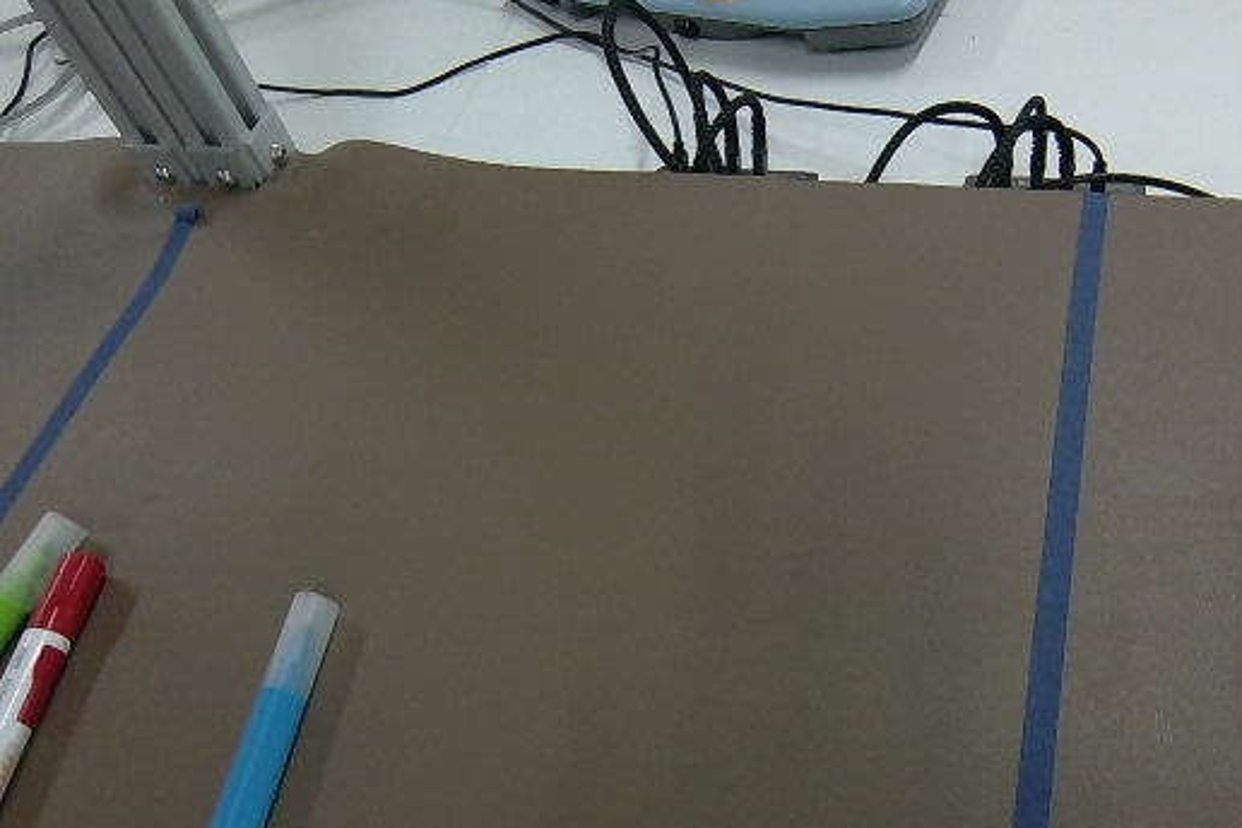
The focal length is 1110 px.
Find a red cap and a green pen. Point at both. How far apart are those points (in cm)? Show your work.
Red cap: at (78, 583), depth ≈ 39.7 cm
Green pen: at (56, 535), depth ≈ 41.2 cm
Difference in the image plane ≈ 2.5 cm
Depth difference = 41.2 - 39.7 = 1.5 cm
Total distance = √(difference in the image plane² + depth difference²) = √(2.5² + 1.5²) = 2.9 cm
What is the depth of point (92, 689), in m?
0.38
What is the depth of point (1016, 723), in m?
0.34
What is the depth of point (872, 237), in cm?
46.0
